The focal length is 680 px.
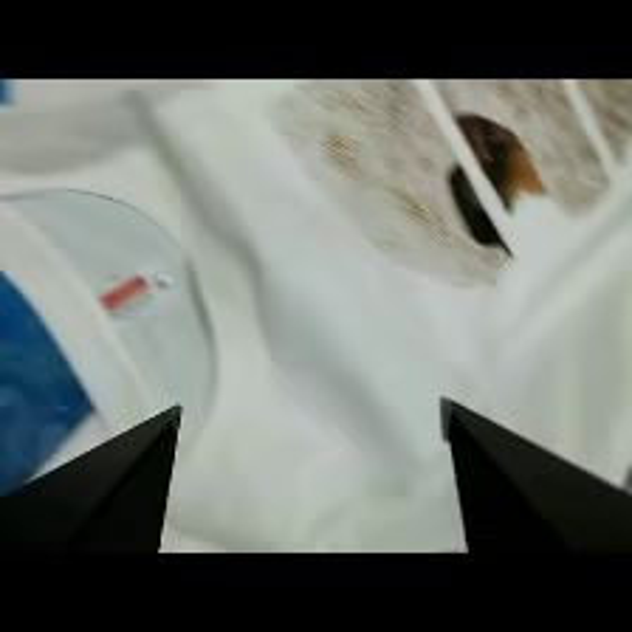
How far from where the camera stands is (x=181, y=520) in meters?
0.348

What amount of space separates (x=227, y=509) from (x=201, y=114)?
0.200 m

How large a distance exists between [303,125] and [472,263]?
0.118 m

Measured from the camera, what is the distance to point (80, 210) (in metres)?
0.318

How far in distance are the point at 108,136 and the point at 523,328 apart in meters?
0.242

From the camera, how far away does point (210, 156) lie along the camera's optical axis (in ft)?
1.082

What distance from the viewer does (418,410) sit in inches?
14.72

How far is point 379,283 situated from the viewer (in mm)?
358

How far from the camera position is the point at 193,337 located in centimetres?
33.8

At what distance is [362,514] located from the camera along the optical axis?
1.229 ft

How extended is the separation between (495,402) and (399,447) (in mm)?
62

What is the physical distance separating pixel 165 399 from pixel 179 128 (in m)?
0.132

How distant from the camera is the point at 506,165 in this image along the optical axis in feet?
1.204

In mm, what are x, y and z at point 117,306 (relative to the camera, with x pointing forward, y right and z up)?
(327, -86, 10)

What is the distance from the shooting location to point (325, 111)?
340 millimetres

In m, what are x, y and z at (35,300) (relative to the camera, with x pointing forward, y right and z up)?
(0.316, -0.121, 0.013)

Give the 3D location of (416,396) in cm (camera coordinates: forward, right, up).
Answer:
(37.2, 6.6, -3.8)

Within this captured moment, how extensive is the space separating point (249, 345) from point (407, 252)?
97 mm
